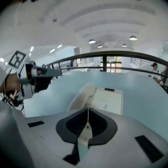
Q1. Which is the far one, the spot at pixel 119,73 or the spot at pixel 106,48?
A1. spot at pixel 106,48

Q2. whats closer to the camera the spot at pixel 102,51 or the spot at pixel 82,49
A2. spot at pixel 102,51

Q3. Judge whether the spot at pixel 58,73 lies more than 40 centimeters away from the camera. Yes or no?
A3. no

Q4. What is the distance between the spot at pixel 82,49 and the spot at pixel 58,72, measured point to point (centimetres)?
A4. 636.4

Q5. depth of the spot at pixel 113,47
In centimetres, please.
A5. 463.4

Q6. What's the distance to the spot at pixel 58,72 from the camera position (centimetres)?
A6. 17.3

